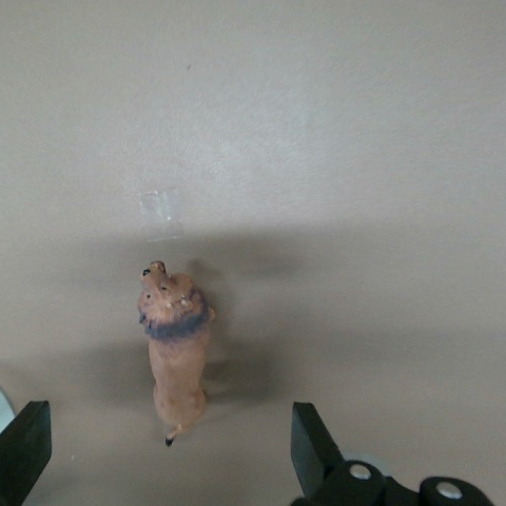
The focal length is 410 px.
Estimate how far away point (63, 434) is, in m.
0.278
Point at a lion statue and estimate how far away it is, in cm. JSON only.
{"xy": [174, 353], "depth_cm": 20.9}
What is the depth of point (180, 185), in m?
0.244
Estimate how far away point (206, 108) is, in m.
0.235
